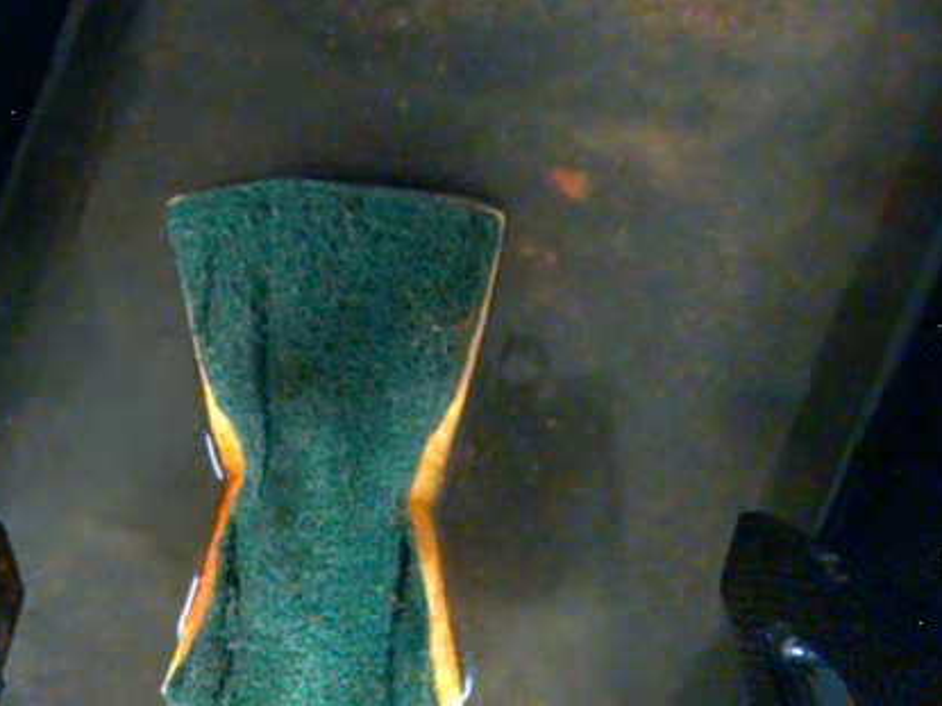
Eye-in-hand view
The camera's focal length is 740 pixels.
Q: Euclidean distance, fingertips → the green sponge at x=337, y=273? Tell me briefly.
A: approx 50 mm
